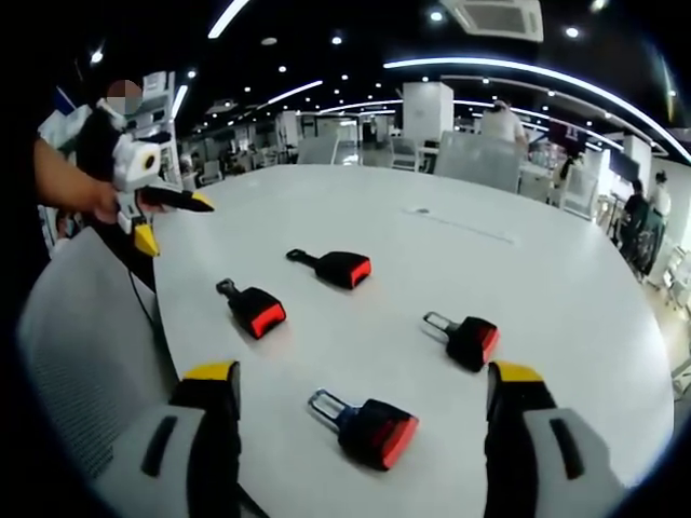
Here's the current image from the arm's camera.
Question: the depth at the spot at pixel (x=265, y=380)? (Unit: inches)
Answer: The spot at pixel (x=265, y=380) sits about 7.5 inches away.

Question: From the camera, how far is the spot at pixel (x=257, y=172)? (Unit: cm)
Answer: 148.7 centimetres from the camera.

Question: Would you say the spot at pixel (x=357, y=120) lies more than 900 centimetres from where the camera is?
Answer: no

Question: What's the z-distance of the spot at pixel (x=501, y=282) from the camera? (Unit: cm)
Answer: I'd say 30.6 centimetres.

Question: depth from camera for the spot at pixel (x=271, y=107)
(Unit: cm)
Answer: 529.0 centimetres from the camera.

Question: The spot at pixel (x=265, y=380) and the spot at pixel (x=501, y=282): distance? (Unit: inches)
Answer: roughly 13.8 inches

